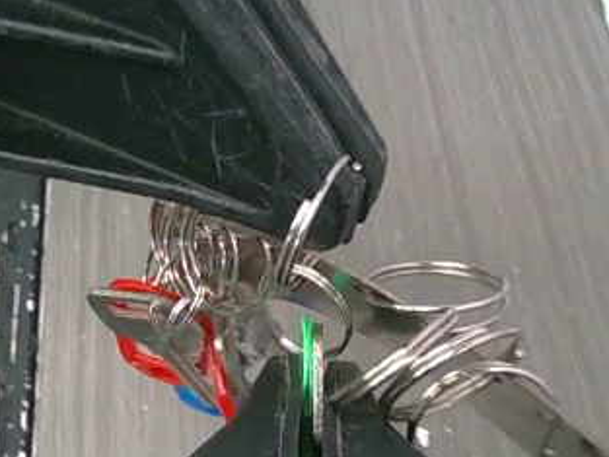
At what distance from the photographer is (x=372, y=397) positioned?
12.2 centimetres

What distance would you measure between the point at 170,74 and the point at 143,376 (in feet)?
0.947

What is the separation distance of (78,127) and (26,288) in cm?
31.1

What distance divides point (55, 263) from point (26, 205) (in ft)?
0.148

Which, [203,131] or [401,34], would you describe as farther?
[401,34]

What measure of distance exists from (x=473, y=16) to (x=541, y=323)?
0.198 metres

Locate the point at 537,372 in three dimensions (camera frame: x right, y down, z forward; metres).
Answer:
(0.112, 0.069, 0.358)

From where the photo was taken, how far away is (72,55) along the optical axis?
12.6 centimetres

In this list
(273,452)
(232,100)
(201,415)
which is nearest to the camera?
(273,452)

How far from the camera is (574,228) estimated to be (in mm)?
391

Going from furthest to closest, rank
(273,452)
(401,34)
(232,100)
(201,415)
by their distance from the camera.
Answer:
1. (401,34)
2. (201,415)
3. (232,100)
4. (273,452)

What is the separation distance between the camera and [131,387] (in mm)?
383

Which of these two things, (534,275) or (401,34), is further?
(401,34)

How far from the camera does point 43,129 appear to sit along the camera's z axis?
0.135 m

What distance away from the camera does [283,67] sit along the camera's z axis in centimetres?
11.5

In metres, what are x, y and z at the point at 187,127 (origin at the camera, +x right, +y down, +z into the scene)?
(-0.019, -0.016, 0.125)

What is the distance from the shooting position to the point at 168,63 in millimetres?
119

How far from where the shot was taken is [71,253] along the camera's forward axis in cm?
42.6

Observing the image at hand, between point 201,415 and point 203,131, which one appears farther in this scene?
point 201,415

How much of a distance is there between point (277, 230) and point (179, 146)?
0.069 ft

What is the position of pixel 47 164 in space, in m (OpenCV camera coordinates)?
(-0.043, -0.011, 0.131)

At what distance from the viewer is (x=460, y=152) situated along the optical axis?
42.1 cm

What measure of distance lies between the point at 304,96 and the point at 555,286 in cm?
29.3
